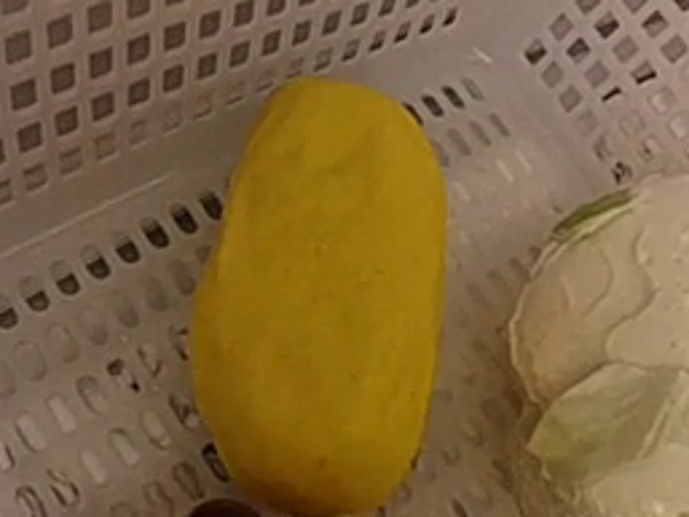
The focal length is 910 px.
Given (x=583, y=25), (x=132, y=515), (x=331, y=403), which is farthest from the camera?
(x=583, y=25)

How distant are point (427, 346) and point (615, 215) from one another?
7.1cm

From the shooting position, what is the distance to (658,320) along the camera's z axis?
21.2cm

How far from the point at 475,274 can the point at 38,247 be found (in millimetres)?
132

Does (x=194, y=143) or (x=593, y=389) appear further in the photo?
(x=194, y=143)

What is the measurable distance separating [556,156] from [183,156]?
5.05 inches

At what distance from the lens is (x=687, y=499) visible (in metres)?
0.189

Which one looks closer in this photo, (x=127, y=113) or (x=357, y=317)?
(x=357, y=317)

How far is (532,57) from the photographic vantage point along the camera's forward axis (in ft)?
1.008

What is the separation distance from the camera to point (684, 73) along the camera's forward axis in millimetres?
270

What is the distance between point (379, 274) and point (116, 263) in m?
0.083

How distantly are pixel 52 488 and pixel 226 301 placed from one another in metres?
0.069

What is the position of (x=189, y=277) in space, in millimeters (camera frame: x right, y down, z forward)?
(-44, 5, 253)

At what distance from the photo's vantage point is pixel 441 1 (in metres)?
0.288

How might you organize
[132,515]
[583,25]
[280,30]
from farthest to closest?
[583,25] → [280,30] → [132,515]

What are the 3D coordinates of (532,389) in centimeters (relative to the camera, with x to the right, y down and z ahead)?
(4.7, 3.3, 22.1)

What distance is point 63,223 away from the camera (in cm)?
24.6

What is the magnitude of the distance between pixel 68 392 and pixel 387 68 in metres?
0.145

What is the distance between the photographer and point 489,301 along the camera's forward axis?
277 millimetres

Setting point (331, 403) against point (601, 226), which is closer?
point (331, 403)

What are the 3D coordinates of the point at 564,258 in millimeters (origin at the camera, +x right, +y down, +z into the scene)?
(58, 0, 236)

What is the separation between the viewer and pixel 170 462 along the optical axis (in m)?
0.228

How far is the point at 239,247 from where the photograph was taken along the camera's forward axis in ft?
0.683
